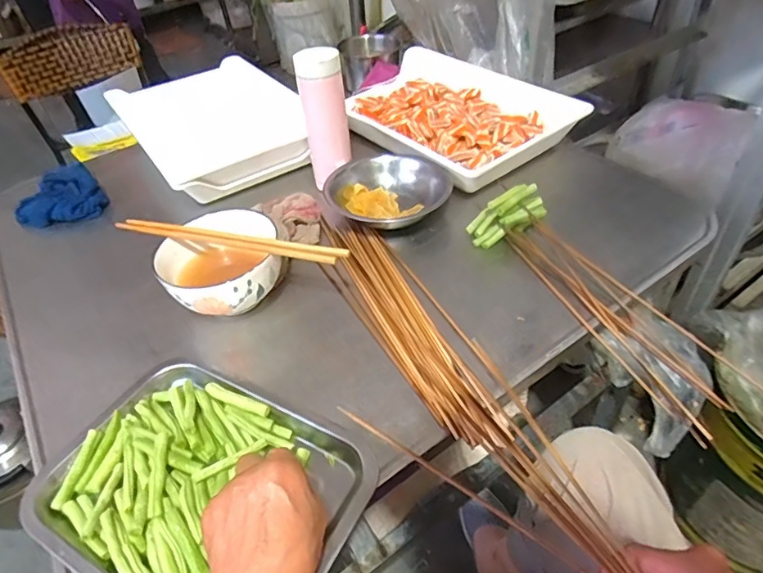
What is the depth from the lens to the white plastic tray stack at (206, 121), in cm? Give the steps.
Edges: (140, 147), (301, 101)
Actual size across the line of sight ~ 27.7 cm
Size in pixels = sqrt((301 - 140)**2 + (147 - 101)**2) = 167 px
Focal length ~ 500 px
Distance = focal length * actual size / size in pixels = 500 * 27.7 / 167 = 82.9 cm
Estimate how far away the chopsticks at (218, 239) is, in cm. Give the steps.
Edges: (115, 223), (344, 257)
Actual size across the line of sight ~ 24.5 cm
Size in pixels = sqrt((344 - 115)**2 + (257 - 223)**2) = 232 px
Distance = focal length * actual size / size in pixels = 500 * 24.5 / 232 = 52.8 cm
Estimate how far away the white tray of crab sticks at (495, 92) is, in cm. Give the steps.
Edges: (346, 101), (592, 111)
Actual size across the line of sight ~ 40.4 cm
Size in pixels = sqrt((592 - 346)**2 + (111 - 101)**2) = 246 px
Distance = focal length * actual size / size in pixels = 500 * 40.4 / 246 = 82.1 cm
